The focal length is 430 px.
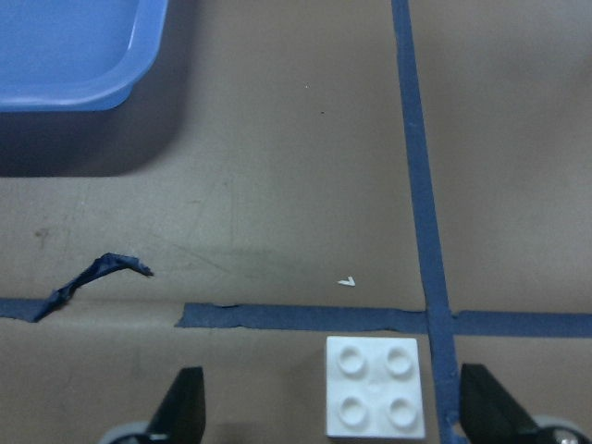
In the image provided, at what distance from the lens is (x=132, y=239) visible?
0.621 feet

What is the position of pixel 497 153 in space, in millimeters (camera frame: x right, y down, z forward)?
(97, -34, 210)

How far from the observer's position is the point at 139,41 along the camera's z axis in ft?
0.640

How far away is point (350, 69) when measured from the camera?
0.234m

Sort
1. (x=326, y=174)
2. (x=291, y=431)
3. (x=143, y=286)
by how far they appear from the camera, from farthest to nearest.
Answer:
1. (x=326, y=174)
2. (x=143, y=286)
3. (x=291, y=431)

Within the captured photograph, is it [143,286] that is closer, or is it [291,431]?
[291,431]

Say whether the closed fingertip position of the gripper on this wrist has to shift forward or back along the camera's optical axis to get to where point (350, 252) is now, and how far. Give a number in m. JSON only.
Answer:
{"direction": "forward", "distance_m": 0.027}

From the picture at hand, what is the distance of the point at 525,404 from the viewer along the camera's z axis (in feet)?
0.527

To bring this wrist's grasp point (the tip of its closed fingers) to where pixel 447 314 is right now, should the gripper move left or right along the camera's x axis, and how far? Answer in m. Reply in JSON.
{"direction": "right", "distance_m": 0.049}

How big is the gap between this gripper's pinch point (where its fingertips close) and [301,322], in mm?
24

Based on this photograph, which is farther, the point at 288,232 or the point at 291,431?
the point at 288,232

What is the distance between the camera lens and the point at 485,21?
0.251 meters

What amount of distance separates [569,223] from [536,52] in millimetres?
107

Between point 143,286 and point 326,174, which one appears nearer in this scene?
point 143,286

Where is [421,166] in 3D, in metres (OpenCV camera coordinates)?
(0.059, -0.027, 0.207)

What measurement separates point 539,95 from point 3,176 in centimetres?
27.2

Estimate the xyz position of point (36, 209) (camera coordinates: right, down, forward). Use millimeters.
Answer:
(-119, -6, 195)

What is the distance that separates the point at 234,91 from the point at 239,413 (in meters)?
0.155

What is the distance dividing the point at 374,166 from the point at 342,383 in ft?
0.342

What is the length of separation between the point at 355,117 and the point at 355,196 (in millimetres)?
46

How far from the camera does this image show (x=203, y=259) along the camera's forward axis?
0.185 m

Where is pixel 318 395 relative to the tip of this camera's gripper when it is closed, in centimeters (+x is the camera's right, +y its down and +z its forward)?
(-0.4, 0.8, 0.1)

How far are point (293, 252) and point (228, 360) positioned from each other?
0.052 meters

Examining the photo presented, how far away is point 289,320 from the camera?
174 mm

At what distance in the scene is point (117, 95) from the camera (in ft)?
0.661

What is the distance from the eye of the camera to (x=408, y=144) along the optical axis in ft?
0.696

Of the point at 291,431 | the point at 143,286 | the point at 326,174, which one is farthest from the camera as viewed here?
the point at 326,174
